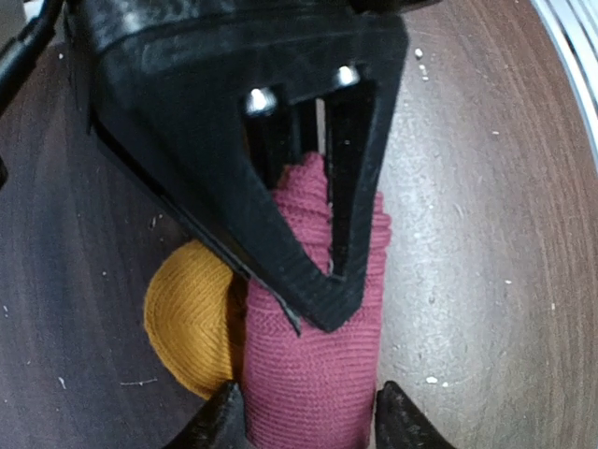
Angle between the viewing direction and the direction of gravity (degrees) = 5
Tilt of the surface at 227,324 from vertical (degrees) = 55
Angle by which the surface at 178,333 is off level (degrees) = 6
